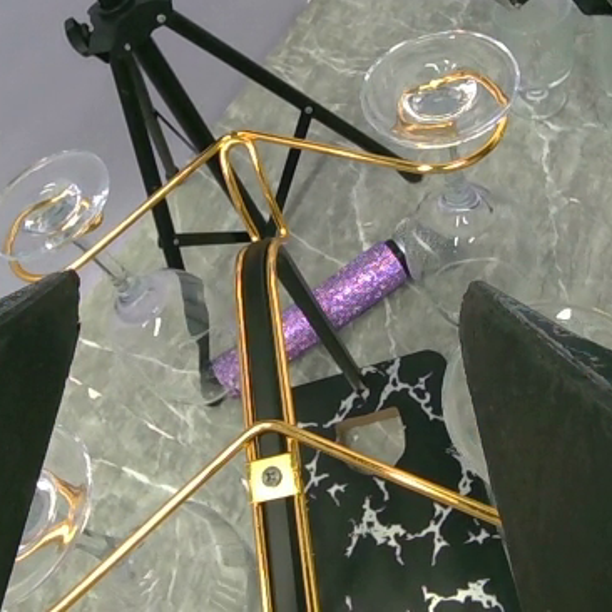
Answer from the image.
**If this photo were flipped horizontally, left to right, would the black tripod at (x=122, y=17) be on the left or right side of the purple glittery stick at (x=375, y=273)?**
Right

**Coming at the black tripod at (x=122, y=17) from the side opposite the gripper: is that from the right or left in the image?**
Left

**Which is nearer to bumping into the bottom border of the picture: the purple glittery stick at (x=375, y=273) or the black tripod at (x=122, y=17)?**
The purple glittery stick

**If this photo were flipped upside down, would the purple glittery stick at (x=375, y=273) appear above the black tripod at (x=122, y=17)?**
Yes

**Turn this photo upside down. Is the gripper then to the right or left of the purple glittery stick at (x=375, y=273)?**
Right

